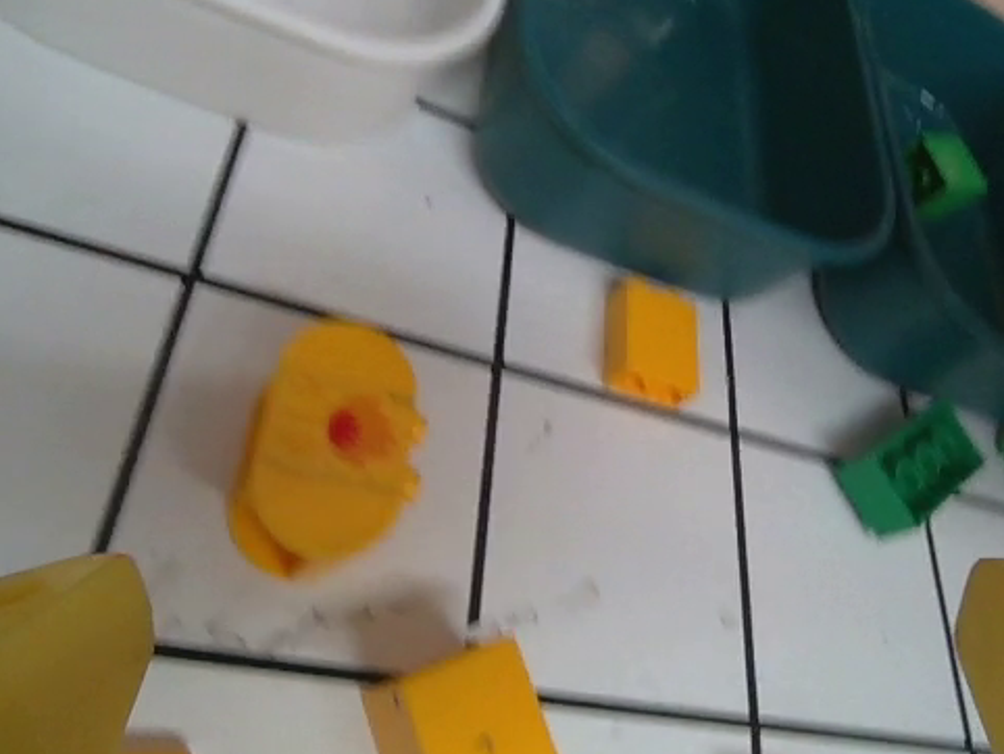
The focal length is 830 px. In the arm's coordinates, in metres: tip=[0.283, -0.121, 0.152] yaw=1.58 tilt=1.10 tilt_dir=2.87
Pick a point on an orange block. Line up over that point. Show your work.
Orange block: at (473, 732)
Where the gripper would land: (264, 714)
Error right in the image ≈ 0.042 m
Error up in the image ≈ -0.004 m
Image right, in the arm's axes = (cos(yaw), sin(yaw)) = (cos(1.58), sin(1.58)) = (-0.009, 1.000)
Image up, in the arm's axes = (-sin(yaw), cos(yaw)) = (-1.000, -0.009)
Move = error right × image right + error up × image up = 0.042 × (-0.009, 1.000) + (-0.004) × (-1.000, -0.009) = (0.004, 0.042) m
New position = tip + move = (0.283, -0.121) + (0.004, 0.042) = (0.287, -0.079) m
Distance to move = √(0.004² + 0.042²) = 0.042 m
Already lined up (within 0.02 m)? 0.042 ≥ 0.02, so no
